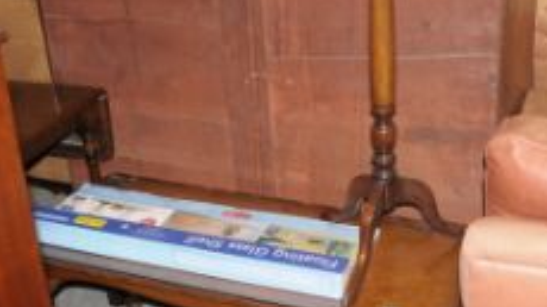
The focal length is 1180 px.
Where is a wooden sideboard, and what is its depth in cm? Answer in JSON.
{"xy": [288, 24], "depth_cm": 255.2}
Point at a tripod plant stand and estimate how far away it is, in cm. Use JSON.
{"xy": [381, 17], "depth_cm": 224.6}
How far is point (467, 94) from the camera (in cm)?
249.9
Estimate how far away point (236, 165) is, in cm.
276.7
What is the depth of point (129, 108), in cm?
281.8
